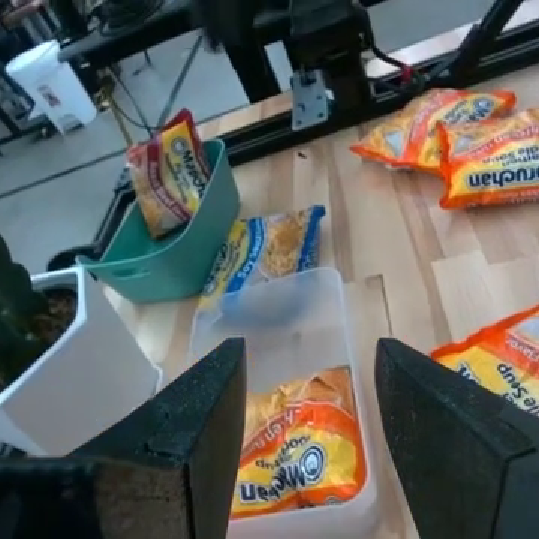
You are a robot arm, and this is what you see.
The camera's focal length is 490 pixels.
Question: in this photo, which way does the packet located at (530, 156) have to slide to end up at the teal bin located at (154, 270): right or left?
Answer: left

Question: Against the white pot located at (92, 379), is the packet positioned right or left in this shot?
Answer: right

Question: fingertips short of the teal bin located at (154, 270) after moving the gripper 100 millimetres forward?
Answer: Yep.

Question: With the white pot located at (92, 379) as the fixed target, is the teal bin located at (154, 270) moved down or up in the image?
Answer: down

